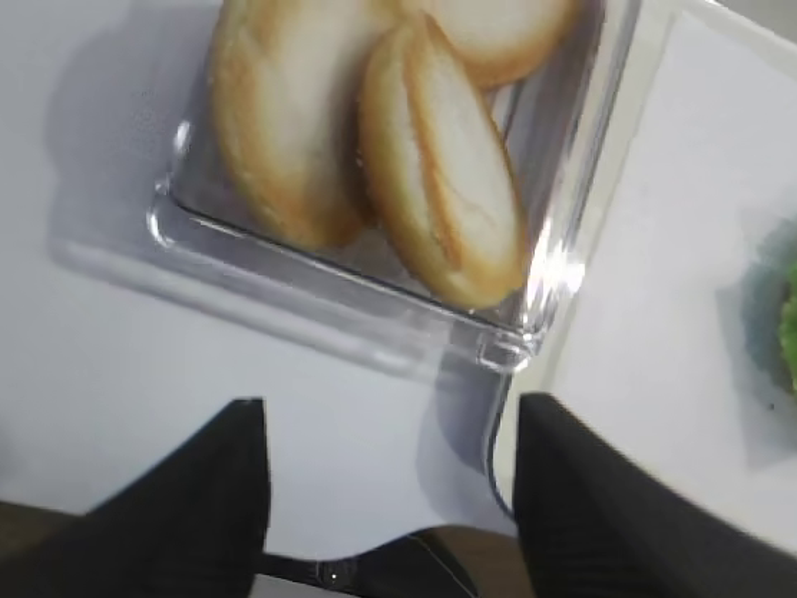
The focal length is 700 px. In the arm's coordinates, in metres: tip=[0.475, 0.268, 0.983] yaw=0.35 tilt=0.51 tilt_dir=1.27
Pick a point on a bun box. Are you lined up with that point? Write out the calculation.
Bun box: pixel (528, 337)
Spot straight below the gripper: (257, 396)
Error right in the picture ≈ 0.085 m
Error up in the picture ≈ 0.022 m
Picture right, in the arm's axes = (cos(yaw), sin(yaw)) = (cos(0.35), sin(0.35)) = (0.939, 0.343)
Picture up, in the arm's axes = (-sin(yaw), cos(yaw)) = (-0.343, 0.939)
Move = error right × picture right + error up × picture up = 0.085 × (0.939, 0.343) + 0.022 × (-0.343, 0.939) = (0.072, 0.050) m
Target = tip + move = (0.475, 0.268) + (0.072, 0.050) = (0.547, 0.318) m
Length of the move = √(0.072² + 0.050²) = 0.088 m
Lined up (within 0.02 m)? 0.088 ≥ 0.02, so no
